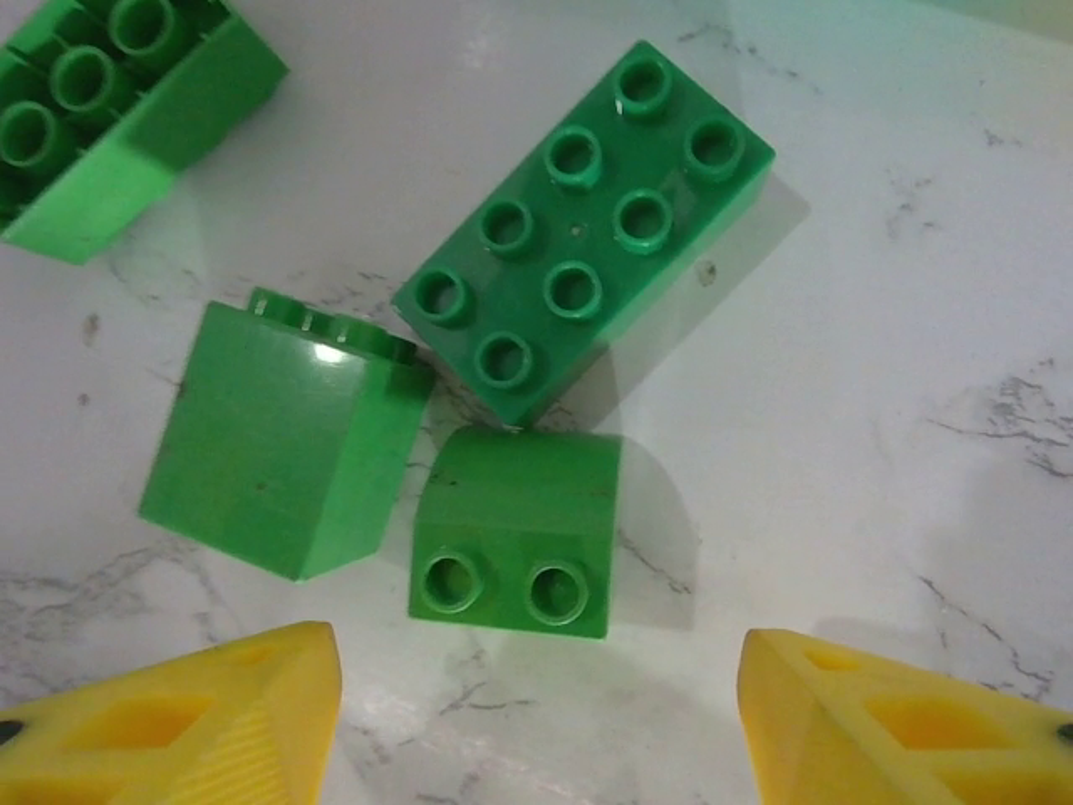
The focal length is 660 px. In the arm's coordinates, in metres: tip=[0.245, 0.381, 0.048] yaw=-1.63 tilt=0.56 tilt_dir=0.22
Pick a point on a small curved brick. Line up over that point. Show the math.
Small curved brick: at (518, 529)
Where the gripper would land: (545, 655)
Offset right in the picture ≈ -0.005 m
Offset up in the picture ≈ 0.018 m
Picture right, in the arm's axes = (cos(yaw), sin(yaw)) = (cos(-1.63), sin(-1.63)) = (-0.059, -0.998)
Picture up, in the arm's axes = (-sin(yaw), cos(yaw)) = (0.998, -0.059)
Move = offset right × picture right + offset up × picture up = -0.005 × (-0.059, -0.998) + 0.018 × (0.998, -0.059) = (0.018, 0.004) m
New position = tip + move = (0.245, 0.381) + (0.018, 0.004) = (0.263, 0.385) m
Distance to move = √(0.018² + 0.004²) = 0.018 m
Already lined up (within 0.02 m)? 0.018 < 0.02, so yes
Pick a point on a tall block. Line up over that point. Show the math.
Tall block: at (285, 436)
Where the gripper would land: (545, 655)
Offset right in the picture ≈ -0.041 m
Offset up in the picture ≈ 0.032 m
Picture right, in the arm's axes = (cos(yaw), sin(yaw)) = (cos(-1.63), sin(-1.63)) = (-0.059, -0.998)
Picture up, in the arm's axes = (-sin(yaw), cos(yaw)) = (0.998, -0.059)
Move = offset right × picture right + offset up × picture up = -0.041 × (-0.059, -0.998) + 0.032 × (0.998, -0.059) = (0.034, 0.039) m
New position = tip + move = (0.245, 0.381) + (0.034, 0.039) = (0.279, 0.420) m
Distance to move = √(0.034² + 0.039²) = 0.052 m
Already lined up (within 0.02 m)? 0.052 ≥ 0.02, so no
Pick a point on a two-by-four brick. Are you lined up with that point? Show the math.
Two-by-four brick: at (587, 227)
Where the gripper would land: (545, 655)
Offset right in the picture ≈ 0.006 m
Offset up in the picture ≈ 0.066 m
Picture right, in the arm's axes = (cos(yaw), sin(yaw)) = (cos(-1.63), sin(-1.63)) = (-0.059, -0.998)
Picture up, in the arm's axes = (-sin(yaw), cos(yaw)) = (0.998, -0.059)
Move = offset right × picture right + offset up × picture up = 0.006 × (-0.059, -0.998) + 0.066 × (0.998, -0.059) = (0.066, -0.010) m
New position = tip + move = (0.245, 0.381) + (0.066, -0.010) = (0.311, 0.371) m
Distance to move = √(0.066² + (-0.010)²) = 0.067 m
Lined up (within 0.02 m)? 0.067 ≥ 0.02, so no
